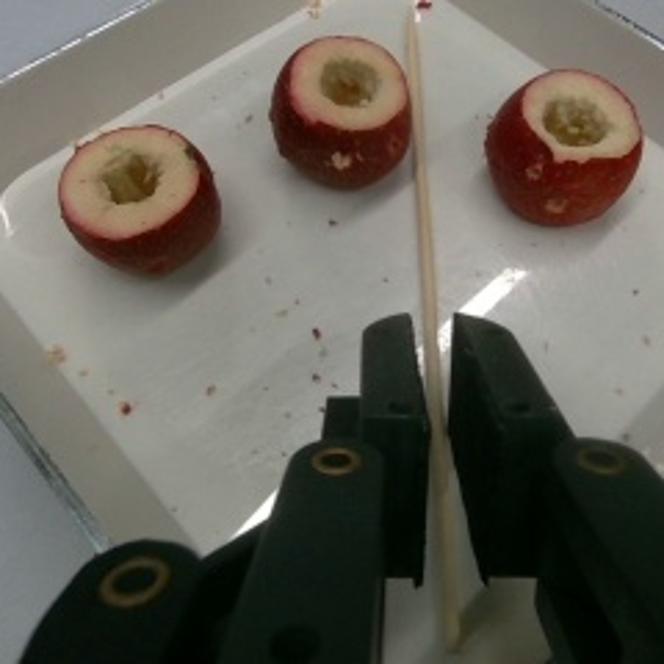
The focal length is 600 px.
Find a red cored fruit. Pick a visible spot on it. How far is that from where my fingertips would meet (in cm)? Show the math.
Where the fingertips would meet: pixel (419, 372), depth ≈ 11.4 cm
Red cored fruit: pixel (565, 136), depth ≈ 12.5 cm
Forward = object depth - fingertip depth = 12.5 - 11.4 = 1.1 cm
Right of the fingertips ≈ 3.2 cm
Down from the fingertips ≈ -4.8 cm
Straight-line distance = √(forward² + right² + down²) = √(1.1² + 3.2² + (-4.8)²) = 5.9 cm
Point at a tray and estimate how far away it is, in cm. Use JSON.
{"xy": [159, 380], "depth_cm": 11.5}
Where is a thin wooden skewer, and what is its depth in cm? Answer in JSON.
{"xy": [452, 587], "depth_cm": 10.0}
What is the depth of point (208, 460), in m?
0.108
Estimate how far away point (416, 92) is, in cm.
14.8
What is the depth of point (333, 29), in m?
0.158
